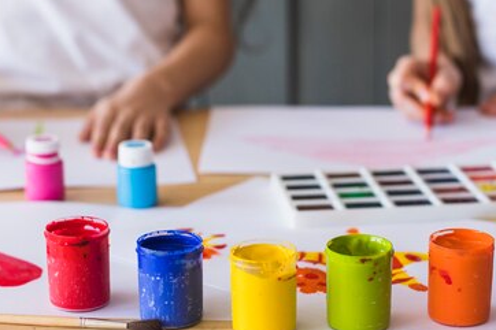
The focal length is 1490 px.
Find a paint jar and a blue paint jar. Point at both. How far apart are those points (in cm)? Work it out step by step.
Paint jar: at (358, 284), depth ≈ 86.3 cm
Blue paint jar: at (170, 278), depth ≈ 87.3 cm
Difference across the image ≈ 10.9 cm
Depth difference = 87.3 - 86.3 = 1.0 cm
Distance = √(difference across the image² + depth difference²) = √(10.9² + 1.0²) = 10.9 cm
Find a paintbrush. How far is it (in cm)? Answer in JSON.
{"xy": [26, 321], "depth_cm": 88.4}
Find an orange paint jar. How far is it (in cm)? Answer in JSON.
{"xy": [459, 277], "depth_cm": 87.6}
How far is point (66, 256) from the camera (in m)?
0.90
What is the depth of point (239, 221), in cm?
106.0
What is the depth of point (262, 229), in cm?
104.2
